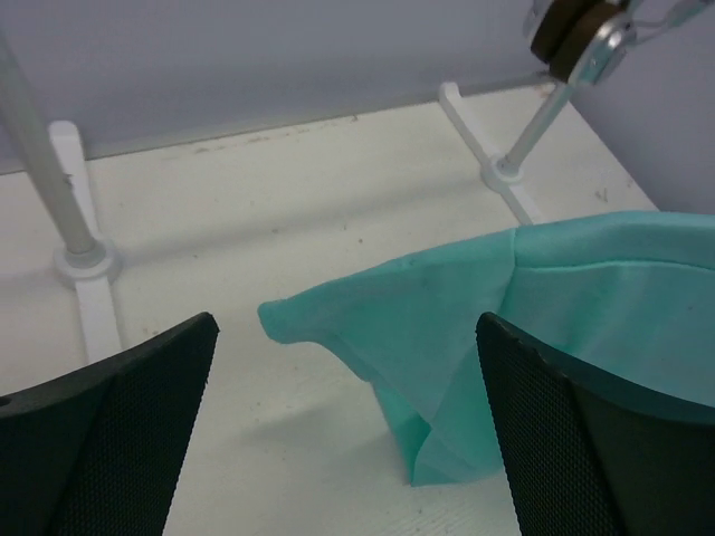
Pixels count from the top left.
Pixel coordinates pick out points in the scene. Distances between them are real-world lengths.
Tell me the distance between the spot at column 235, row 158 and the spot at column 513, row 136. A string stretched from the spot at column 235, row 158 to the spot at column 513, row 136 would measure 46.2 cm.
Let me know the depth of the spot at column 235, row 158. The spot at column 235, row 158 sits 57.9 cm from the camera.
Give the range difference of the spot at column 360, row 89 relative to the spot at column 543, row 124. The depth offset of the spot at column 360, row 89 relative to the spot at column 543, row 124 is 10.2 cm.
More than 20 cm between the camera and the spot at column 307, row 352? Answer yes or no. Yes
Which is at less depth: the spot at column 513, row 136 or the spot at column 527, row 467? Checking the spot at column 513, row 136 against the spot at column 527, row 467, the one with less depth is the spot at column 527, row 467.
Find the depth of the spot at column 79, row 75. The distance between the camera and the spot at column 79, row 75 comes out to 47.4 cm.
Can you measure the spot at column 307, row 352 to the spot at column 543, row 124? The spot at column 543, row 124 lies at a distance from the spot at column 307, row 352 of about 42.2 cm.
